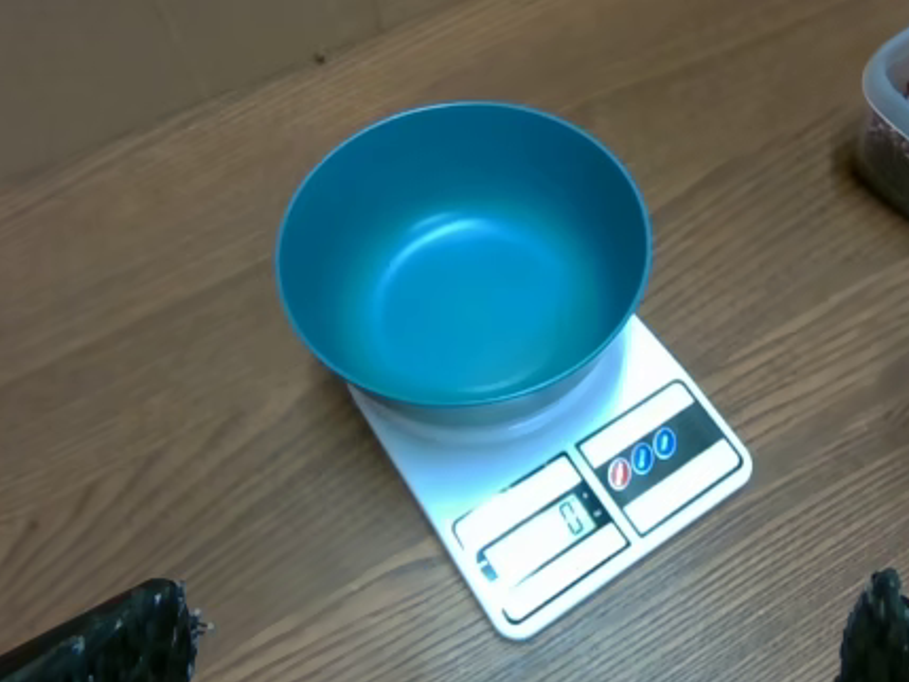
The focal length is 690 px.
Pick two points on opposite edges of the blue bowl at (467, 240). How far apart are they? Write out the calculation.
True span ≈ 16.6 cm
Opposite edges: (278, 254), (649, 254)
Span in the image = 649 − 278 = 371 px
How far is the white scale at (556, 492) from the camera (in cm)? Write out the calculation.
True span ≈ 15.1 cm
Opposite edges: (431, 520), (679, 367)
Span in the image = √((679 − 431)² + (520 − 367)²) = 291 px
Distance = focal length × true span ÷ span in the image = 690 × 15.1 ÷ 291 = 35.8 cm
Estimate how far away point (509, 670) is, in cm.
31.8
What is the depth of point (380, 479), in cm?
36.3
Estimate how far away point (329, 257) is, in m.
0.339
